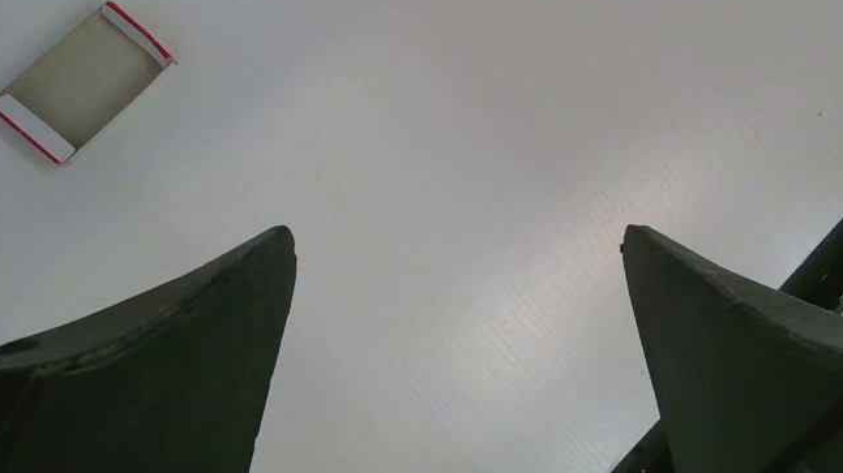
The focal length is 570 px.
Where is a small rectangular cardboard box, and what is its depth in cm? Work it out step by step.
Position in the image: (82, 82)
Edge pixels: (24, 136), (142, 27)
Size in the image = √((142 − 24)² + (136 − 27)²) = 161 px
Physical size ≈ 6.9 cm
Distance = focal length × physical size ÷ size in the image = 570 × 6.9 ÷ 161 = 24.4 cm
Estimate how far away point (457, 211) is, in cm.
30.7
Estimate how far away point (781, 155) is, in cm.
37.2
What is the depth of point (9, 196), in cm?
24.8
